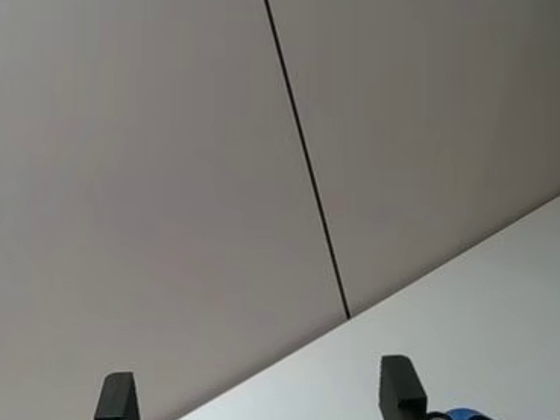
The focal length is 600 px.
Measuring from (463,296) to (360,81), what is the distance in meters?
0.237

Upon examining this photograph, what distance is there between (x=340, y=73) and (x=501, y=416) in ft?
1.054

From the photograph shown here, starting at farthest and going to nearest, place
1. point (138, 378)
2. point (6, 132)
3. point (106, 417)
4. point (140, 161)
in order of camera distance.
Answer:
point (138, 378), point (140, 161), point (6, 132), point (106, 417)

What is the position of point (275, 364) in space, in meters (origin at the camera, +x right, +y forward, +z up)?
(-0.006, 0.587, -0.149)

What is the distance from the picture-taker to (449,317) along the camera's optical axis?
1.932ft

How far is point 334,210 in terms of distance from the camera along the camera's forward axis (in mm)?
599

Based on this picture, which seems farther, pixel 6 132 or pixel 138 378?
pixel 138 378

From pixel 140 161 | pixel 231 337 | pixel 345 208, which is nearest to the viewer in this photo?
pixel 140 161

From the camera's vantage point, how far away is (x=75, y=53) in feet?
1.459

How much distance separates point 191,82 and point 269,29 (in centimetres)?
8.8

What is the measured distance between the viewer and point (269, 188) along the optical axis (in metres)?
0.556

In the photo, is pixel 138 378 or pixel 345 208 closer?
pixel 138 378

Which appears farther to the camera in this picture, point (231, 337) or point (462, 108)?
point (462, 108)

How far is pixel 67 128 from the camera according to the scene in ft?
1.485

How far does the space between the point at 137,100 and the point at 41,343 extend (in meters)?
0.212

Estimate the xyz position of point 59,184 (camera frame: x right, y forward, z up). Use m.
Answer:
(-0.173, 0.457, 0.020)

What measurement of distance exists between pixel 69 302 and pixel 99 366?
0.065m

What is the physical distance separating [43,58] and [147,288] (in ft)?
0.687

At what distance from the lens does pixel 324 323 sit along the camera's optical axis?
0.619 meters

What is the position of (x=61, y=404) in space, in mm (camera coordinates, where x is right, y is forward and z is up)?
(-183, 492, -162)

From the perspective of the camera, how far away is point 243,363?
1.896 ft

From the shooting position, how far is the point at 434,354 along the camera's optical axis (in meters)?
0.546

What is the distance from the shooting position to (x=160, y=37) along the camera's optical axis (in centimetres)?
47.6
